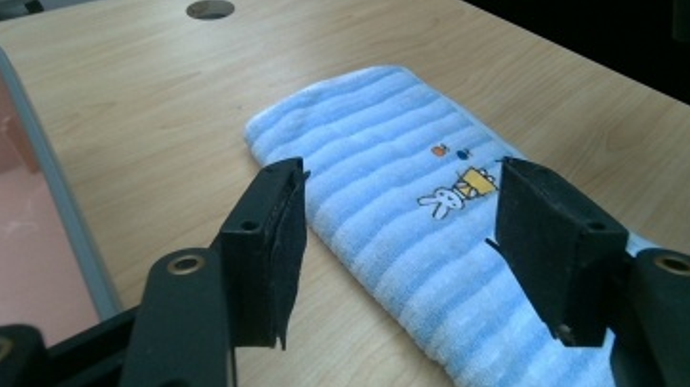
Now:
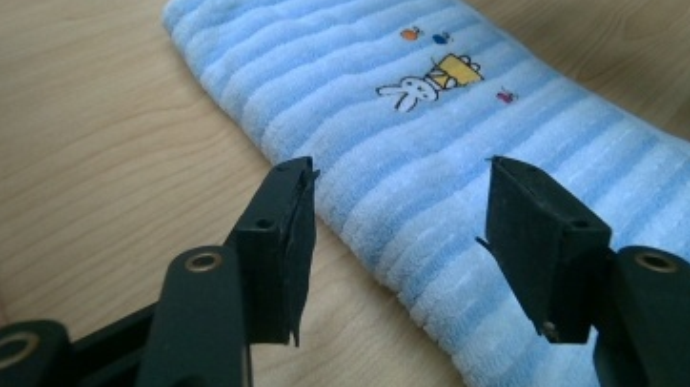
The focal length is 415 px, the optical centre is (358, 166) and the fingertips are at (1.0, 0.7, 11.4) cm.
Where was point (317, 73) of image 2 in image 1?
[371, 186]
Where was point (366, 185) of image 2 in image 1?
[418, 282]
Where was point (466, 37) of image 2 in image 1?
[482, 152]
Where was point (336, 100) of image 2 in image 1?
[389, 210]
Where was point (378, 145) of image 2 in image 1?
[424, 249]
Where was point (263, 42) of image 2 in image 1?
[327, 158]
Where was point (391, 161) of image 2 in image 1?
[435, 262]
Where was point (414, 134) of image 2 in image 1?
[449, 238]
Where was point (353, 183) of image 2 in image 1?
[408, 280]
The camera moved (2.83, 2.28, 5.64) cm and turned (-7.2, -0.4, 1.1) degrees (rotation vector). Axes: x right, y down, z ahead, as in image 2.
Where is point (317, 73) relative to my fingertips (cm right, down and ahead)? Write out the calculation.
Match in image 1: (371, 186)
Lens distortion: small
Without the rotation = (371, 186) rotated by (7.2, 0.4, -1.1) degrees = (374, 133)
Parallax in y = 133 − 73 = 60 px
Pixels from centre = 133 − 166 = -33 px
Depth = (focal length × move down − pixels from centre × move ahead) / parallax = (415 × 2.28 − (-33) × 5.64) / 60 = (946.2 − (-186.12)) / 60 = 1132.32 / 60 = 18.9 cm
Right of the camera = (x − centre x) × depth / focal length = (317 − 358) × 18.9 / 415 = -1.9 cm
Down from the camera = (y − centre y) × depth / focal length = (73 − 166) × 18.9 / 415 = -4.2 cm
Offset = (right, down, depth) − fingertips = (-1.9, -4.2, 18.9) − (1.0, 0.7, 11.4) = (-2.9, -4.9, 7.5) cm
Between the fingers? no
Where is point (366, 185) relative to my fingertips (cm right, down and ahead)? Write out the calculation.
Match in image 1: (418, 282)
Lens distortion: small
Without the rotation = (418, 282) rotated by (7.2, 0.4, -1.1) degrees = (421, 226)
Parallax in x = 421 − 366 = 55 px
Pixels from centre = 421 − 358 = 63 px
Depth = (focal length × move right − pixels from centre × move ahead) / parallax = (415 × 2.83 − 63 × 5.64) / 55 = (1174.45 − 355.32) / 55 = 819.13 / 55 = 14.9 cm
Right of the camera = (x − centre x) × depth / focal length = (366 − 358) × 14.9 / 415 = 0.3 cm
Down from the camera = (y − centre y) × depth / focal length = (185 − 166) × 14.9 / 415 = 0.7 cm
Offset = (right, down, depth) − fingertips = (0.3, 0.7, 14.9) − (1.0, 0.7, 11.4) = (-0.7, 0.0, 3.5) cm
Between the fingers? no
